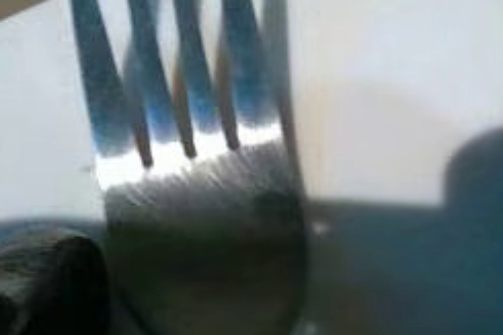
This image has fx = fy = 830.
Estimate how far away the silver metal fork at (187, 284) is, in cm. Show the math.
Physical size ≈ 2.3 cm
Edges: (122, 294), (303, 267)
Size in pixels = sqrt((303 - 122)^2 + (294 - 267)^2) = 183 px
Distance from the camera = focal length * physical size / size in pixels = 830 * 2.3 / 183 = 10.4 cm
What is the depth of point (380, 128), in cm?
12.2
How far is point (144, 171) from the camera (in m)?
0.11
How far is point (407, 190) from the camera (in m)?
0.12
